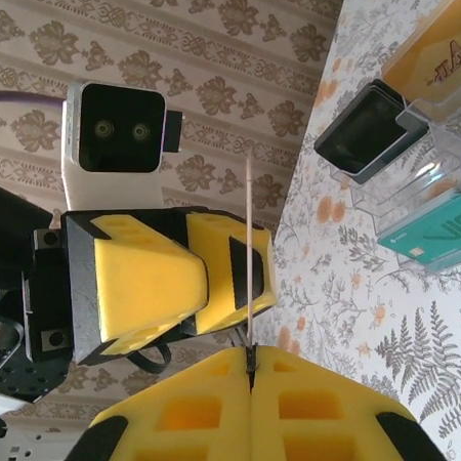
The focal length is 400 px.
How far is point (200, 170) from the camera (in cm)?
72.6
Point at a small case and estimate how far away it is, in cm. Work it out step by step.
Position in the image: (366, 132)
Opposite edges: (344, 110), (393, 159)
Span in pixels = sqrt((393 - 344)^2 + (159 - 110)^2) = 69 px
True span ≈ 5.8 cm
Depth = focal length * true span / span in pixels = 400 * 5.8 / 69 = 33.6 cm
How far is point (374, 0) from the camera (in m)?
0.565
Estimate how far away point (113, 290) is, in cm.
13.0
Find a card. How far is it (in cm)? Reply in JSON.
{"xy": [457, 56], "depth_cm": 25.4}
